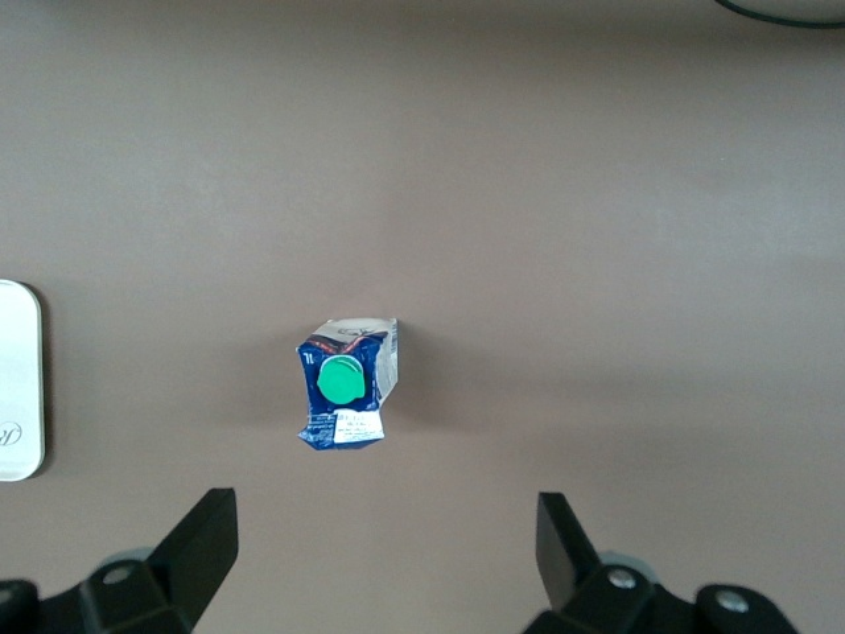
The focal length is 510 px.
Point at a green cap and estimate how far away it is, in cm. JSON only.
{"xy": [341, 386], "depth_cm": 36.4}
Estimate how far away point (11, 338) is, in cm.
53.5
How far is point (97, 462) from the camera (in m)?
0.56
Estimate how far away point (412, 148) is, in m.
0.53
